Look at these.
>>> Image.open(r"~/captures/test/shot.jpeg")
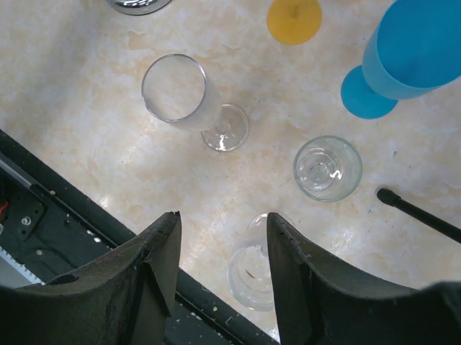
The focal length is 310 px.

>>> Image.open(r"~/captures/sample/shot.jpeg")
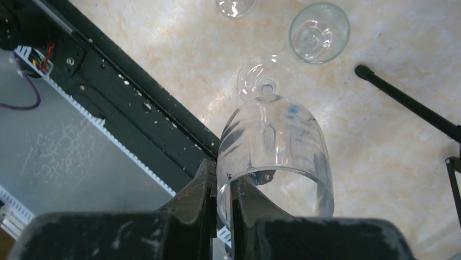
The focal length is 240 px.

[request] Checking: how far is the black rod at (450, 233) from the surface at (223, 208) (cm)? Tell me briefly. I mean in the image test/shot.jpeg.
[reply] Estimated: 26.9 centimeters.
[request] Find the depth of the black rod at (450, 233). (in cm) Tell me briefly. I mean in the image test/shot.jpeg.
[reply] Maybe 31.6 centimeters.
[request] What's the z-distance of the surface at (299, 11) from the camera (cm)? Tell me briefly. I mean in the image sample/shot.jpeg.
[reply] I'd estimate 36.5 centimeters.
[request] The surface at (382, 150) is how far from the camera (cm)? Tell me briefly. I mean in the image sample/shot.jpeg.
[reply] Roughly 39.4 centimeters.
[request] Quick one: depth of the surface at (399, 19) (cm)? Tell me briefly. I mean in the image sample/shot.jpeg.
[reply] Its depth is about 34.1 centimeters.
